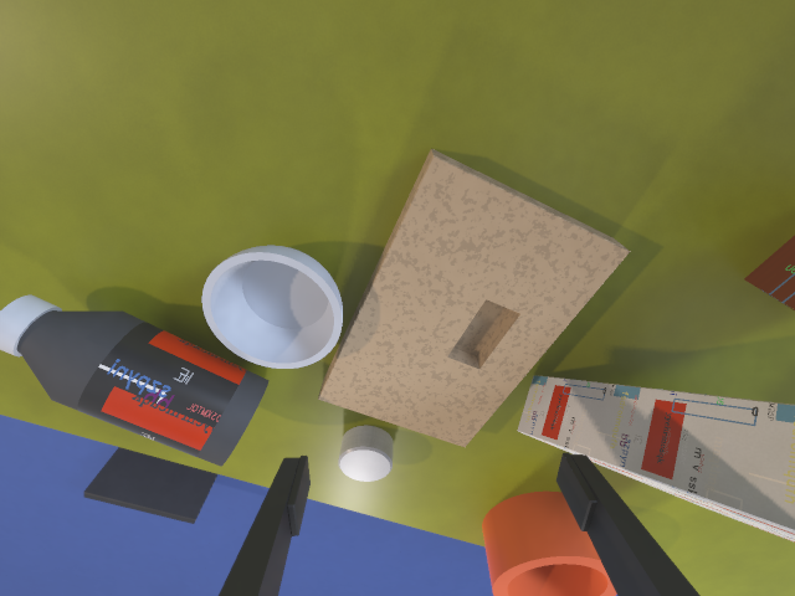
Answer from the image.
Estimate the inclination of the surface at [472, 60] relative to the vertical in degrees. 90
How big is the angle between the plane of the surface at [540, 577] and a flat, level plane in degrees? 90
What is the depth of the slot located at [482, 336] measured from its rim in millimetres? 12
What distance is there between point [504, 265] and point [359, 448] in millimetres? 159
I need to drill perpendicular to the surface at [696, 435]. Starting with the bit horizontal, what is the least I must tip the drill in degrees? 0
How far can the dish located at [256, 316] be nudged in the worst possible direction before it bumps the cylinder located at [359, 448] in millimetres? 84
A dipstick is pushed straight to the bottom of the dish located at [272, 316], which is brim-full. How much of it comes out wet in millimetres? 22
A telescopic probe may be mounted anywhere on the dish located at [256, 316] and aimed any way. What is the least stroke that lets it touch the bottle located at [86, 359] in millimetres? 22
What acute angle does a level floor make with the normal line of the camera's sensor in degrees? 59
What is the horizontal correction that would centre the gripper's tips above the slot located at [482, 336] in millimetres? 32
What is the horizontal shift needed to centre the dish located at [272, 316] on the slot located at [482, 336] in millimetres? 111
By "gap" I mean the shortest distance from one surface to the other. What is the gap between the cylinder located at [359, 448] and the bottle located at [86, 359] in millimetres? 69
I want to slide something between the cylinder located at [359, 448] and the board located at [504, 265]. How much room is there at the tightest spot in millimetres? 25
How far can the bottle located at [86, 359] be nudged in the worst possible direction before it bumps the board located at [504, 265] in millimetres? 32
